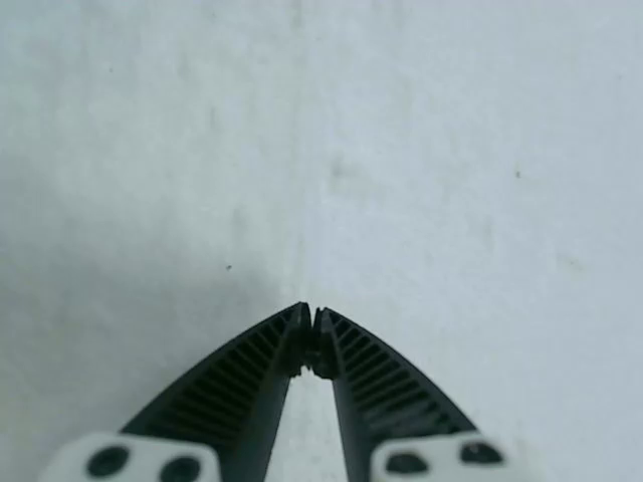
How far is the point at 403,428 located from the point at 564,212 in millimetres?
161

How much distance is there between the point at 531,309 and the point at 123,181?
169 mm

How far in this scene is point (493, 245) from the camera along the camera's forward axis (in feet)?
0.63

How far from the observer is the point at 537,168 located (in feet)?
0.67

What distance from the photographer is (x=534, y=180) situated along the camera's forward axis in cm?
20.2

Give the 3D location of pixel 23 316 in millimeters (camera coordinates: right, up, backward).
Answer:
(-84, -20, -123)

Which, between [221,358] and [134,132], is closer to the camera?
[221,358]

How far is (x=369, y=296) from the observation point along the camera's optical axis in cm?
16.6

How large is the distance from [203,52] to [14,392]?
11.2cm

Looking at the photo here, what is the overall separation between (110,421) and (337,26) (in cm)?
14.9

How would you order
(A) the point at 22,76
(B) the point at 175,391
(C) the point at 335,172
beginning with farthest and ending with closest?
(C) the point at 335,172, (A) the point at 22,76, (B) the point at 175,391

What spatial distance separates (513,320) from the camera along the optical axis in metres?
0.19

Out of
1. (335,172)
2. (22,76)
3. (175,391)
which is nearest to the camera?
(175,391)

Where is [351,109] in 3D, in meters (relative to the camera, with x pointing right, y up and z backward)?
(0.007, 0.048, -0.166)

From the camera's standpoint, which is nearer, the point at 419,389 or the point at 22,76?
the point at 419,389

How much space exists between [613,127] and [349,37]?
0.467ft

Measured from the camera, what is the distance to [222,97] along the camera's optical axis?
146 mm

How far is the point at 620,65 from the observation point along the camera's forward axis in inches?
8.85

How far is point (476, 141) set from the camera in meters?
0.19

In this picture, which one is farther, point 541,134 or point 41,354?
point 541,134

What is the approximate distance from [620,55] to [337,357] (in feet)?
0.73

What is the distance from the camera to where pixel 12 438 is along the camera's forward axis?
0.396 ft

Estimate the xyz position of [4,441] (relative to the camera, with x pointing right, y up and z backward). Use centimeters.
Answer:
(-8.8, -5.4, -12.0)
